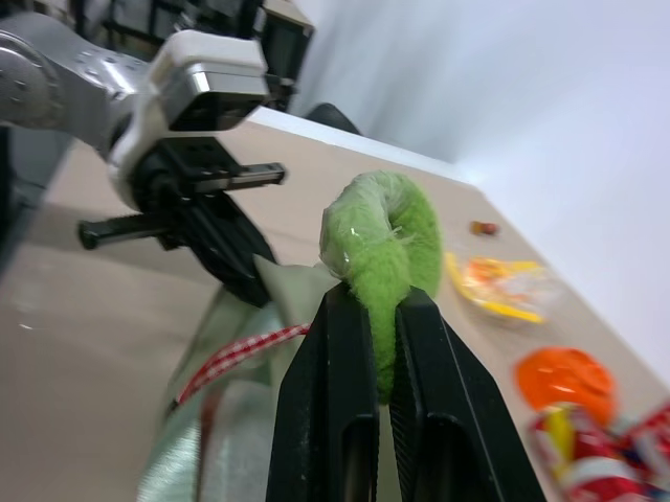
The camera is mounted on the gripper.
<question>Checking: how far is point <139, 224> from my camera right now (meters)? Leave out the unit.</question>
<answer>0.216</answer>
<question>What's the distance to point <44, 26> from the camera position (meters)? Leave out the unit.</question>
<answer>0.246</answer>
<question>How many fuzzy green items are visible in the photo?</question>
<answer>There is one fuzzy green item visible.</answer>
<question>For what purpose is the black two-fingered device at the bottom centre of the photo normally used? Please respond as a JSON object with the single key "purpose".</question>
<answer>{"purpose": "gripping and holding objects"}</answer>
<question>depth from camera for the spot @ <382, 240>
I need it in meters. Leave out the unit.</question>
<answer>0.084</answer>
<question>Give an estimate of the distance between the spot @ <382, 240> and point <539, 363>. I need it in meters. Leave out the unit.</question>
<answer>0.420</answer>
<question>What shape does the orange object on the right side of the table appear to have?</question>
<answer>The orange object appears to have a rounded shape.</answer>
